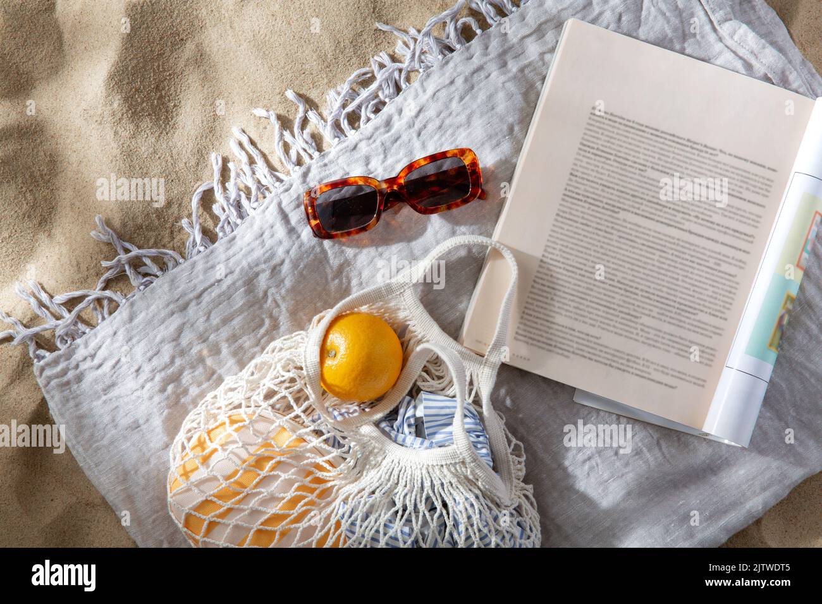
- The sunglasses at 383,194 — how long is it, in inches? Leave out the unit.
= 5.7
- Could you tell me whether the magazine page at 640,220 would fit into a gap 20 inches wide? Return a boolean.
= True
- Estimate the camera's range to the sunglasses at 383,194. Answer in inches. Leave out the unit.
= 25.7
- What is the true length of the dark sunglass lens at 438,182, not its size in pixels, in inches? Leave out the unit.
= 2.1
